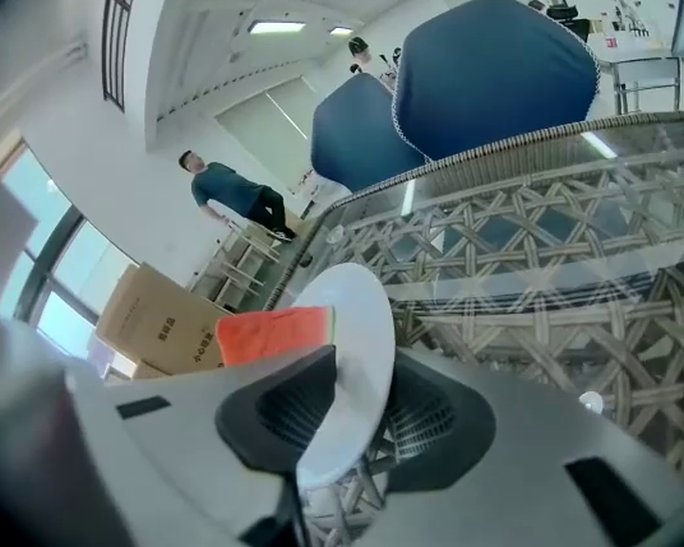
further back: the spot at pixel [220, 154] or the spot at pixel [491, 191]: the spot at pixel [220, 154]
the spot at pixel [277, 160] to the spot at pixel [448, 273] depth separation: 327.1 centimeters
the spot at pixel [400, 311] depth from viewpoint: 14.4 centimeters
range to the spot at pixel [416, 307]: 13.6 centimeters
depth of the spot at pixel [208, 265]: 186.6 centimeters
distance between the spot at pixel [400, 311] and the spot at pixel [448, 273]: 4.7 centimeters
